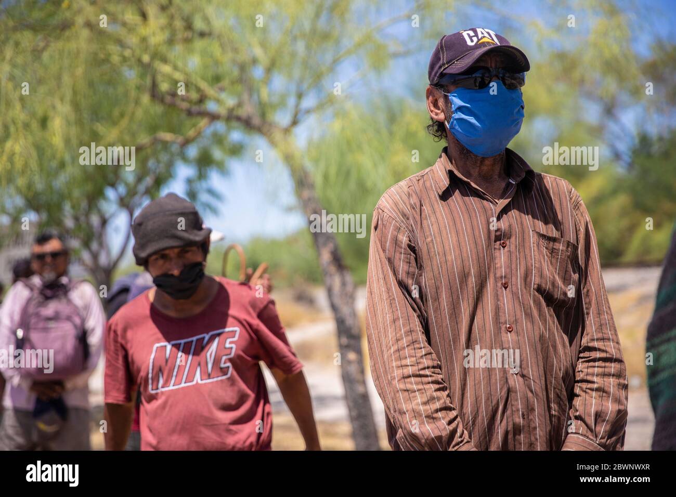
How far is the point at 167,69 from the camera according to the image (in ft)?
19.9

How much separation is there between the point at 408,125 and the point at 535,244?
4.65 meters

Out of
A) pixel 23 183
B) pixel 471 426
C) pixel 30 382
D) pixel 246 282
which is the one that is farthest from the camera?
pixel 23 183

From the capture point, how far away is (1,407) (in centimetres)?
657

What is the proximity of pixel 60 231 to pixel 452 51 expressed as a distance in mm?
9077

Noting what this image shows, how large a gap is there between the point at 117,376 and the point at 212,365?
44 centimetres

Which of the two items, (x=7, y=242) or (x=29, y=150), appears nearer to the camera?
(x=29, y=150)

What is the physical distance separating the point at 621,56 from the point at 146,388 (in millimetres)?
5251

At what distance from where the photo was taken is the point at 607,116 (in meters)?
21.8

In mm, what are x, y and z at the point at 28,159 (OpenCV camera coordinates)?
(-2438, -698, 5531)

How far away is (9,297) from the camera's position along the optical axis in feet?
16.8

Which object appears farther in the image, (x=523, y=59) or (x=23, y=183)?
(x=23, y=183)

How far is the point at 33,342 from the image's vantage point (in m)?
4.79

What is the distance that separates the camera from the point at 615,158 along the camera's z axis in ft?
68.1

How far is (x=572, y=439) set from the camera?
1964 millimetres

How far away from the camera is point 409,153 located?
6223 millimetres

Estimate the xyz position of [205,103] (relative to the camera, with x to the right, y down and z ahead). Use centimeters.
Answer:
(-133, -146, 708)

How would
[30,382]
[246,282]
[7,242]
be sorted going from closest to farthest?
[246,282] < [30,382] < [7,242]

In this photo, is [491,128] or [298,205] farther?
[298,205]

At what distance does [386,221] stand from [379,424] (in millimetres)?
9408

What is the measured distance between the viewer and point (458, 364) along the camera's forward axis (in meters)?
2.01

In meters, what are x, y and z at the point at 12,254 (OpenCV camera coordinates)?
(-5.53, 0.11, 11.95)

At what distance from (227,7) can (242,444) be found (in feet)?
14.3
